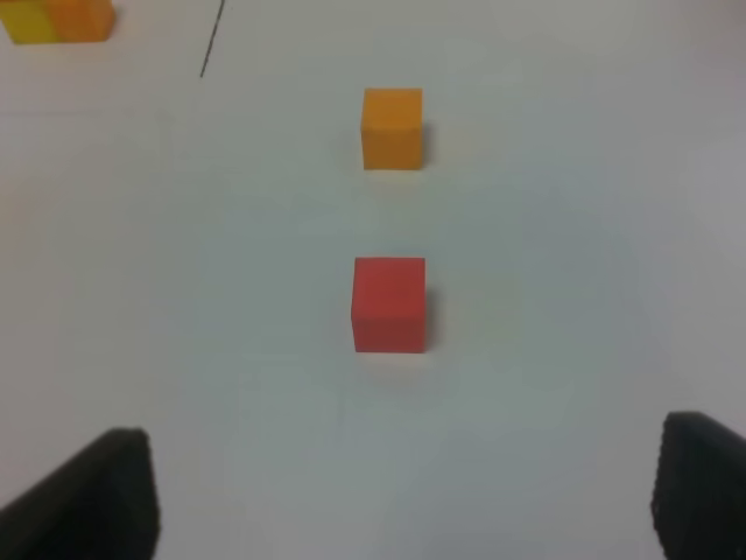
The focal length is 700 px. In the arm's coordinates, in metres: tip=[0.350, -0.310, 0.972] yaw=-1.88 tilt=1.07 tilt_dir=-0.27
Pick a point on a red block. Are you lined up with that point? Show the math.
Red block: pixel (389, 305)
Where the gripper would land if it went straight down: below the picture
Offset right in the picture ~ -0.006 m
Offset up in the picture ~ 0.183 m
Picture right, in the arm's axes = (cos(yaw), sin(yaw)) = (cos(-1.88), sin(-1.88)) = (-0.304, -0.953)
Picture up, in the arm's axes = (-sin(yaw), cos(yaw)) = (0.953, -0.304)
Move = offset right * picture right + offset up * picture up = -0.006 * (-0.304, -0.953) + 0.183 * (0.953, -0.304) = (0.176, -0.050) m
Goal = tip + move = (0.350, -0.310) + (0.176, -0.050) = (0.526, -0.360) m
Length of the move = sqrt(0.176**2 + (-0.050)**2) = 0.183 m
Lined up (within 0.02 m)? 0.183 >= 0.02, so no
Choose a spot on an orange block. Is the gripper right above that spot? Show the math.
Orange block: pixel (392, 128)
Where the gripper would land if it went straight down: below the picture
Offset right in the picture ~ -0.001 m
Offset up in the picture ~ 0.327 m
Picture right, in the arm's axes = (cos(yaw), sin(yaw)) = (cos(-1.88), sin(-1.88)) = (-0.304, -0.953)
Picture up, in the arm's axes = (-sin(yaw), cos(yaw)) = (0.953, -0.304)
Move = offset right * picture right + offset up * picture up = -0.001 * (-0.304, -0.953) + 0.327 * (0.953, -0.304) = (0.312, -0.098) m
Goal = tip + move = (0.350, -0.310) + (0.312, -0.098) = (0.662, -0.408) m
Length of the move = sqrt(0.312**2 + (-0.098)**2) = 0.327 m
Lined up (within 0.02 m)? 0.327 >= 0.02, so no
